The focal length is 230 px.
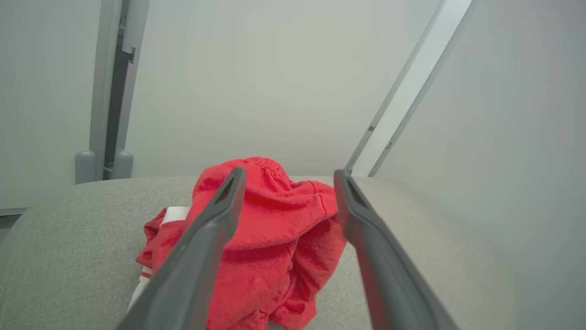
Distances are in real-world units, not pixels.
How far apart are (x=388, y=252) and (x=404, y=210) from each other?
63.0 centimetres

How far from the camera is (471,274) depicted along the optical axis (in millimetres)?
472

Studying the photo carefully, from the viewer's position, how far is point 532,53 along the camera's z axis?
0.702 metres

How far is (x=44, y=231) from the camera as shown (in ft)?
0.770

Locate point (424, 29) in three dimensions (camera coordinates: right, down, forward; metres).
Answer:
(0.607, -0.609, 0.985)

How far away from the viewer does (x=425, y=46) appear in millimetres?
1011

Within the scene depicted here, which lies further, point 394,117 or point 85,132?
point 394,117

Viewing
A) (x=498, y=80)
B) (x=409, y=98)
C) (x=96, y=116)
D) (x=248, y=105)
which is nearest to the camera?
(x=96, y=116)

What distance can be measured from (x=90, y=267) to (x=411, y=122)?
1183 mm

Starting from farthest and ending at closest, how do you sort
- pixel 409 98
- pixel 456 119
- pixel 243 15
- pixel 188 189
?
1. pixel 409 98
2. pixel 456 119
3. pixel 243 15
4. pixel 188 189

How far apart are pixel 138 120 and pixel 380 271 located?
25.46 inches

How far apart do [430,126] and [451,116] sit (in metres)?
0.091

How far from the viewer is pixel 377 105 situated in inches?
44.08

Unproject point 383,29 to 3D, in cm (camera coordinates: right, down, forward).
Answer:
(35.8, -51.7, 84.6)

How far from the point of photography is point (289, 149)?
931 millimetres

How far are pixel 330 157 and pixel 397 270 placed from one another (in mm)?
1094

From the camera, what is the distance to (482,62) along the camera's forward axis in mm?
826

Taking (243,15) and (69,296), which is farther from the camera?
(243,15)

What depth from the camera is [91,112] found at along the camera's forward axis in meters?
0.481

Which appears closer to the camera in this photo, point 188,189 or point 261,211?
point 261,211

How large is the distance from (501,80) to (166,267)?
1.119 meters

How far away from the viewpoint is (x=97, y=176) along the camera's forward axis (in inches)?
22.05

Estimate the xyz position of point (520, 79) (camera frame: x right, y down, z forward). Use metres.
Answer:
(0.793, -0.289, 0.725)
